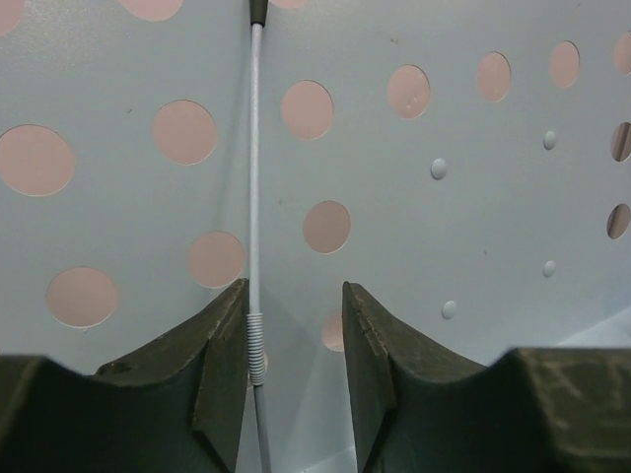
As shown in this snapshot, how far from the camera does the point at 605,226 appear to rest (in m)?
0.227

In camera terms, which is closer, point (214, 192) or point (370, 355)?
point (370, 355)

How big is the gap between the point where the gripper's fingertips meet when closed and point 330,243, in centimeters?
2.3

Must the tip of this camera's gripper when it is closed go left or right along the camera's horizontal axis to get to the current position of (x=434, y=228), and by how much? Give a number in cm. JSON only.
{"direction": "right", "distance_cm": 5.6}

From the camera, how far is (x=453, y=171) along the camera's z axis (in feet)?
0.581

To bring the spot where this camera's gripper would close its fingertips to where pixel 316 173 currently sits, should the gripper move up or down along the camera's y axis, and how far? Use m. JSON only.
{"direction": "up", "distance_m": 0.041}

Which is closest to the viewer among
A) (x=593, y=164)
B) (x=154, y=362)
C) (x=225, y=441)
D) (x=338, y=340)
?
(x=154, y=362)

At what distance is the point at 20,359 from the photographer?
33 mm

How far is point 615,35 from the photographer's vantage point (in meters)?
0.202

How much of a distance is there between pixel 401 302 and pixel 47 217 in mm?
132

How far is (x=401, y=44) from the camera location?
0.156m

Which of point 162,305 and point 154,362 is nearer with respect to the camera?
point 154,362

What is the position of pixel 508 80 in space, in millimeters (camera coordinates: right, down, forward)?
(81, -65, 180)

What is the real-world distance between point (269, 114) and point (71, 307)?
0.086 meters

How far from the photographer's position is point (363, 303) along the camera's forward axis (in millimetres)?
117

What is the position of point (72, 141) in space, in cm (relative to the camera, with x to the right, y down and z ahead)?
(-6.9, -2.7, 11.8)

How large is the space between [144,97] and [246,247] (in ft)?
0.186

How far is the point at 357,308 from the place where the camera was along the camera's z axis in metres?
0.112

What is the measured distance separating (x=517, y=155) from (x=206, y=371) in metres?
0.168

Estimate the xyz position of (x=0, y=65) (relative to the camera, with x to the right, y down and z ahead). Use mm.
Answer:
(-82, -45, 107)

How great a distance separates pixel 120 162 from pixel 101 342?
5.7 cm

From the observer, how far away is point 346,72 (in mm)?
149

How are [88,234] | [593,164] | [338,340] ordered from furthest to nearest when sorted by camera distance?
[593,164], [338,340], [88,234]

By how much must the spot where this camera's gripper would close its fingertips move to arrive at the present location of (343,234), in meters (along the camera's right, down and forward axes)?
(0.017, -0.020, 0.012)

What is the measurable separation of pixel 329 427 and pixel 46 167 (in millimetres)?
142

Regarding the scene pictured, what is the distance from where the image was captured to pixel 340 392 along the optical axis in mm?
176

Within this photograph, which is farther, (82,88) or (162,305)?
(162,305)
